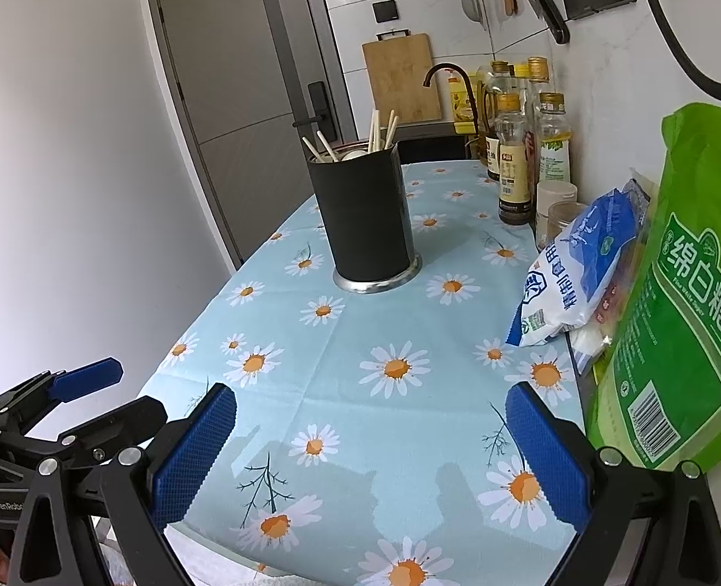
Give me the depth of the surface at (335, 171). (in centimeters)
Estimated at 33.5 cm.
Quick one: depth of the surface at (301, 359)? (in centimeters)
34.0 cm, roughly.
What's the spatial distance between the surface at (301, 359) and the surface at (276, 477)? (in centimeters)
I'd say 13.3 cm.
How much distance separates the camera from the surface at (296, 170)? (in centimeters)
About 149.9 cm.
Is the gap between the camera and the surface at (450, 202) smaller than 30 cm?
no
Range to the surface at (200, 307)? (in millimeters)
Maybe 1739 mm.
